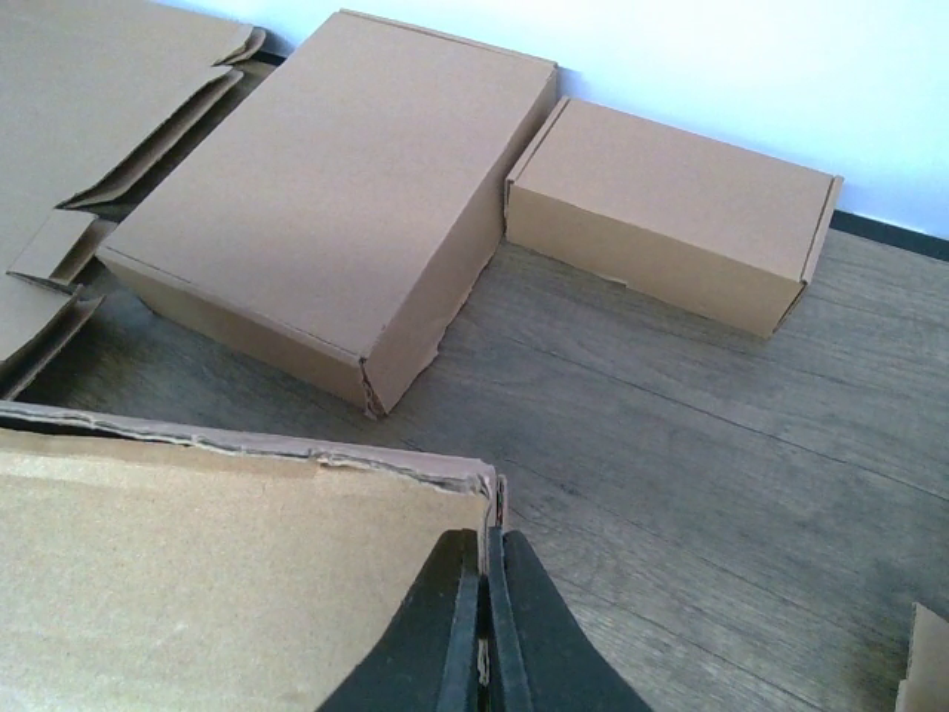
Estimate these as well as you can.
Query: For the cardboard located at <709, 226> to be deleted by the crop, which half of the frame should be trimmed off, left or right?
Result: Right
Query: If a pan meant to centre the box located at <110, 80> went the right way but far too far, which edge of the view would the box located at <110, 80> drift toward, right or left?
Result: Right
